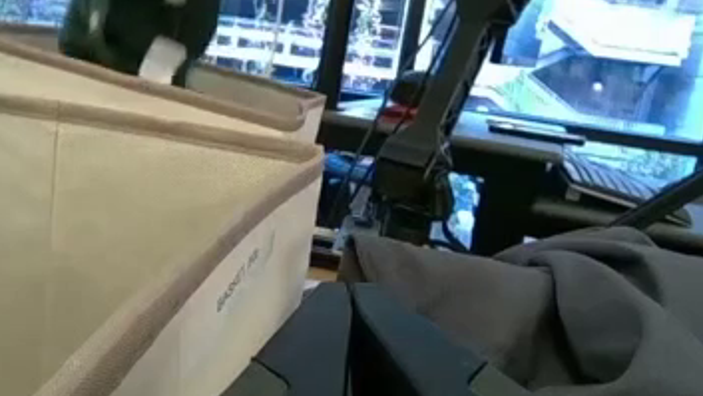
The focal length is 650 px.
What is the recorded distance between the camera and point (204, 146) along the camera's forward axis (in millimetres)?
312

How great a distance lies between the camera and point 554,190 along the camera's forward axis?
100.9 centimetres

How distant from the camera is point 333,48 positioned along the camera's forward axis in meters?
1.044

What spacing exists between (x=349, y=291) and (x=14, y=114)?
286 millimetres

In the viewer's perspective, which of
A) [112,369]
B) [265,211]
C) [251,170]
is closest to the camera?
[112,369]

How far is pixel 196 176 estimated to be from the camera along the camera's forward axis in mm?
314

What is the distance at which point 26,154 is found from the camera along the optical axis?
32.1cm

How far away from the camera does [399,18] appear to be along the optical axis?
3185mm

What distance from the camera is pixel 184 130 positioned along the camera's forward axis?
0.313 meters

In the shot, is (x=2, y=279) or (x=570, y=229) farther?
(x=570, y=229)

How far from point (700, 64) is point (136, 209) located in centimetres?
315.9

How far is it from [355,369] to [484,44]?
28.13 inches

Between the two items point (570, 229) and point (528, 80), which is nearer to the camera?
point (570, 229)

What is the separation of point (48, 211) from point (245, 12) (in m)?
2.962

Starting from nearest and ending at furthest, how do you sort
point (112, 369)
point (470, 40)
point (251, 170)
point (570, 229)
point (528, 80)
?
point (112, 369) → point (251, 170) → point (470, 40) → point (570, 229) → point (528, 80)

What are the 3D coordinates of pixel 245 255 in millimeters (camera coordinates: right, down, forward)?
(-28, 15, 168)

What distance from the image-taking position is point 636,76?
3.021 meters

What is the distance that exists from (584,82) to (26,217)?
3.028 m

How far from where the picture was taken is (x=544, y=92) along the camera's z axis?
3.081m

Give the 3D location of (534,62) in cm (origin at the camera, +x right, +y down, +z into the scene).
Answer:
(81.9, -61.7, 305.9)

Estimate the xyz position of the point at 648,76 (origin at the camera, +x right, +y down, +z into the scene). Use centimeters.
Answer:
(129.2, -53.6, 301.6)

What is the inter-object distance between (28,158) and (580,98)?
9.924ft

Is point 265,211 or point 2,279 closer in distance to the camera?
point 265,211
